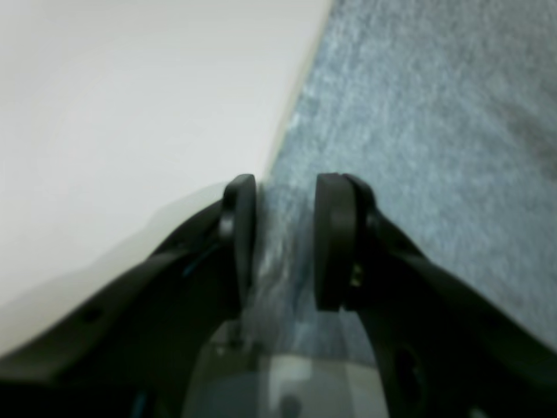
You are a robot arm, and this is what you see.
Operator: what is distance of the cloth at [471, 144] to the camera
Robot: 15.7 centimetres.
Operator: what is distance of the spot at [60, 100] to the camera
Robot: 9.7 centimetres.
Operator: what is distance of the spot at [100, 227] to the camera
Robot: 10.0 centimetres.
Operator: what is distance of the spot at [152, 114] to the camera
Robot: 10.6 centimetres.
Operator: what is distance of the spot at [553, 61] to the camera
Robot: 18.1 centimetres.
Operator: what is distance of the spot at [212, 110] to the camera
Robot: 11.3 centimetres.
